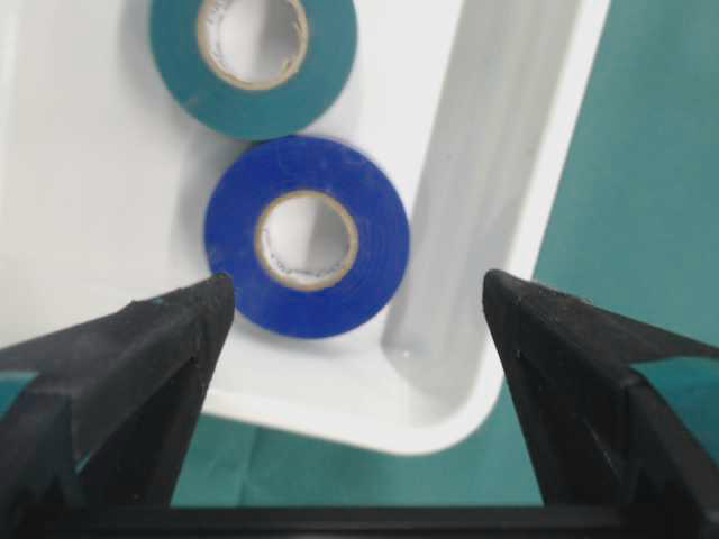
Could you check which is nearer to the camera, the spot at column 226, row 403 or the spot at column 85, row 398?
the spot at column 85, row 398

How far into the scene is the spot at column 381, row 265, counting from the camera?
approximately 0.260 m

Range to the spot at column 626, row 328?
approximately 0.119 m

